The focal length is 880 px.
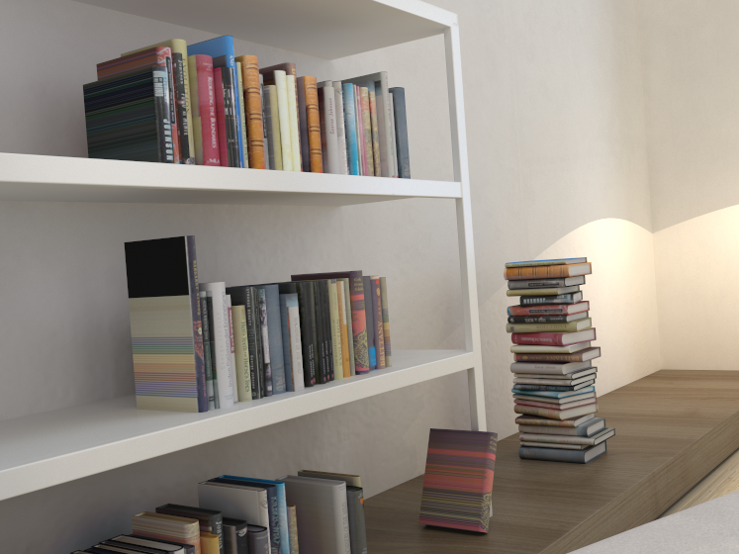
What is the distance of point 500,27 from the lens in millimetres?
3568

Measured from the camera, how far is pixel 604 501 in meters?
2.48

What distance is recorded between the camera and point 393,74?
294 cm

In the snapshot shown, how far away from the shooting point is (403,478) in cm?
288

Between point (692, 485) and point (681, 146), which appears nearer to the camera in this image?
point (692, 485)

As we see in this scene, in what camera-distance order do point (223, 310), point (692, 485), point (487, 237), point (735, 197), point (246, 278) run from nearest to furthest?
point (223, 310), point (246, 278), point (692, 485), point (487, 237), point (735, 197)

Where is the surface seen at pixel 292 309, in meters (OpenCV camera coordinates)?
(-0.16, 0.07, 1.88)

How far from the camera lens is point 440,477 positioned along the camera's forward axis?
2378 millimetres

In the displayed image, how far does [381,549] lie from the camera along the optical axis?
2233 millimetres

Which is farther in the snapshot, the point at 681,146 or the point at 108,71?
the point at 681,146

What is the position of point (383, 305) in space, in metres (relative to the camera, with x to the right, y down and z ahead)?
(0.03, 0.07, 2.18)

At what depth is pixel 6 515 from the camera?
1.80 metres

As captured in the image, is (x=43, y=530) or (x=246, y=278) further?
(x=246, y=278)

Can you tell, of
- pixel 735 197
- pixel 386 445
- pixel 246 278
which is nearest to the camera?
pixel 246 278

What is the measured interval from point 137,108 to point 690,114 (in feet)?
12.7

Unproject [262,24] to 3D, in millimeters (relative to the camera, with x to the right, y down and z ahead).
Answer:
(-270, -642, 2245)

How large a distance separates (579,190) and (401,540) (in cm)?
234

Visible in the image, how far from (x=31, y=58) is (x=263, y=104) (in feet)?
1.62

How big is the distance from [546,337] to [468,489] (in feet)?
2.75

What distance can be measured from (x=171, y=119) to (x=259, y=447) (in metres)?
1.03

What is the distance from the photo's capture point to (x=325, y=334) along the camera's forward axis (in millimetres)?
1987

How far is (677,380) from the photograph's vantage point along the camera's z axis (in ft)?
14.8

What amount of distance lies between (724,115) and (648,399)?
1689 millimetres
